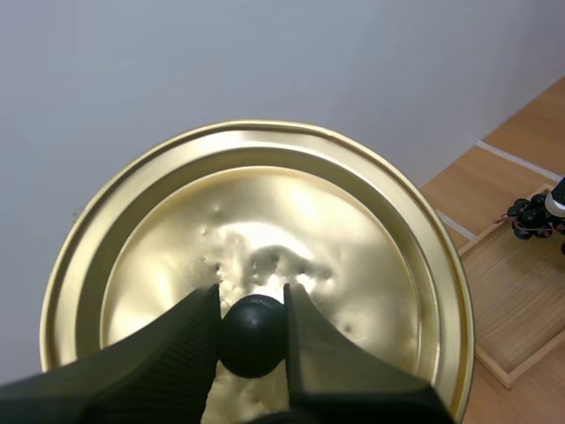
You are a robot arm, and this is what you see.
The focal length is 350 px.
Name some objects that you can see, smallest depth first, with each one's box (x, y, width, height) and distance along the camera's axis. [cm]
1. gold metal plate: [41, 121, 432, 302]; 15.2 cm
2. wooden tray: [460, 223, 105, 166]; 45.9 cm

